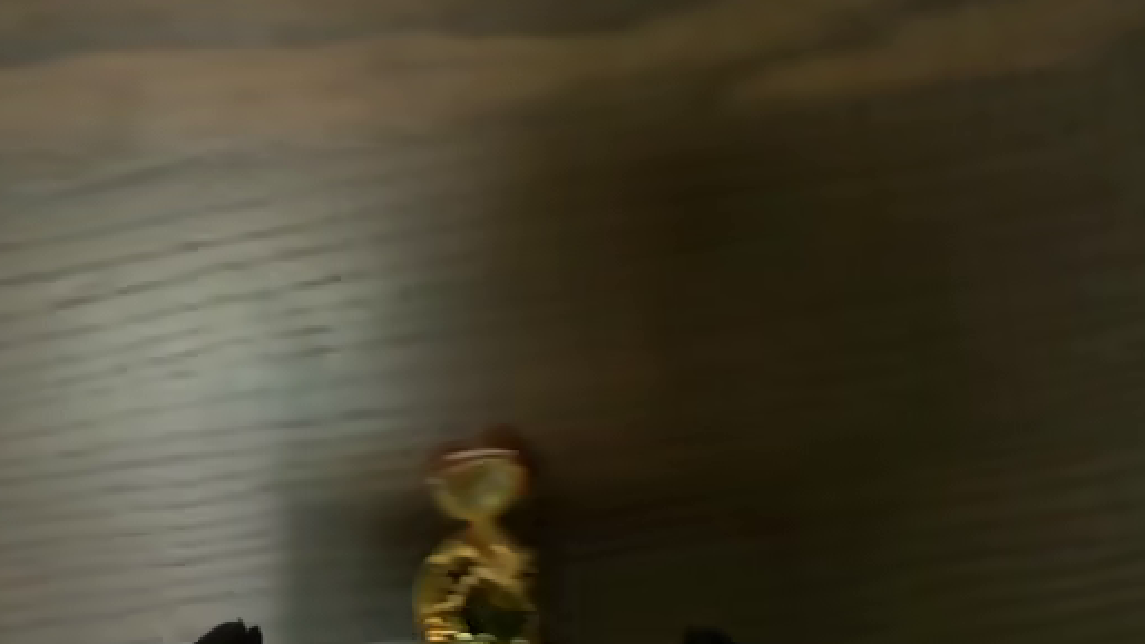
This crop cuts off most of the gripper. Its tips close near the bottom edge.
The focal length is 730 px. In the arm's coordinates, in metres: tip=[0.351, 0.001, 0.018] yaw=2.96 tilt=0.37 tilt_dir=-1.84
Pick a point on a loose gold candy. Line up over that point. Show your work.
Loose gold candy: pixel (484, 607)
Spot straight below the gripper: (479, 593)
Offset right in the picture ≈ 0.001 m
Offset up in the picture ≈ -0.002 m
Picture right, in the arm's axes = (cos(yaw), sin(yaw)) = (cos(2.96), sin(2.96)) = (-0.984, 0.181)
Picture up, in the arm's axes = (-sin(yaw), cos(yaw)) = (-0.181, -0.984)
Move = offset right * picture right + offset up * picture up = 0.001 * (-0.984, 0.181) + (-0.002) * (-0.181, -0.984) = (-0.001, 0.002) m
Goal = tip + move = (0.351, 0.001) + (-0.001, 0.002) = (0.350, 0.003) m
Length of the move = sqrt((-0.001)^2 + 0.002^2) = 0.002 m
Lined up already (within 0.02 m)? 0.002 < 0.02, so yes
